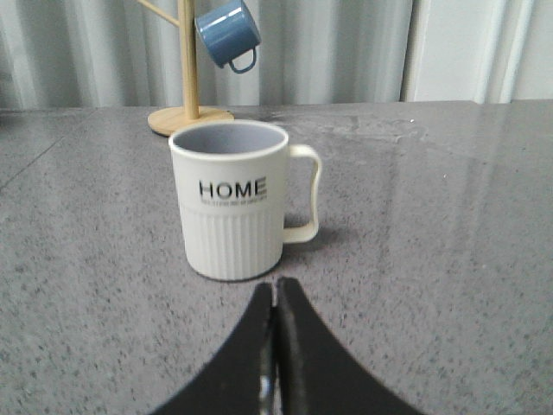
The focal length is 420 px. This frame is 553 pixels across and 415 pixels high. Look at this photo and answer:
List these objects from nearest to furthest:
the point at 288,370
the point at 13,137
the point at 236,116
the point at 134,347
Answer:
the point at 288,370, the point at 134,347, the point at 13,137, the point at 236,116

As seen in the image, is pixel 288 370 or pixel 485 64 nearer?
pixel 288 370

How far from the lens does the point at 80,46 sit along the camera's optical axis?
72.9 centimetres

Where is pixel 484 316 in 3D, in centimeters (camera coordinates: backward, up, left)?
(-27.9, -7.8, -13.7)

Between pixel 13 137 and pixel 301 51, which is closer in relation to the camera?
pixel 13 137

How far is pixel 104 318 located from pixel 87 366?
38mm

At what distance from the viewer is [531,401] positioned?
0.222 meters

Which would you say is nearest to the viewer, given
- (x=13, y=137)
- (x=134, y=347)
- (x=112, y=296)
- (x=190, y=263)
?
(x=134, y=347)

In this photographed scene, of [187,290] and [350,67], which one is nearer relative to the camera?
[187,290]

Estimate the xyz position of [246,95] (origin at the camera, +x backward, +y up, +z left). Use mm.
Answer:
(-797, 191, 51)

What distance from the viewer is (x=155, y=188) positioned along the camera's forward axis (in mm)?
451

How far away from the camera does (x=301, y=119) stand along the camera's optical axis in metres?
0.692

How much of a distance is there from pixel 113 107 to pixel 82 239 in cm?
44.9

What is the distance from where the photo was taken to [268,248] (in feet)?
1.022

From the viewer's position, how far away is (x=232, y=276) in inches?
12.20

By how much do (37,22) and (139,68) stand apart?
16.9 cm

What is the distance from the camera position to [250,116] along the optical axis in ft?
2.337

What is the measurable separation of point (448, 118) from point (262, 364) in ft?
2.305

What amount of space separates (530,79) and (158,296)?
0.782m

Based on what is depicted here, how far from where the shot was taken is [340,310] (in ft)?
0.930

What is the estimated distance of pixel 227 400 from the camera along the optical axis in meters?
0.063

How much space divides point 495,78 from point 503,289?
1.935 feet

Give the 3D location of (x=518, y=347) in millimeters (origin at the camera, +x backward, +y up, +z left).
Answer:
(-256, -89, -146)
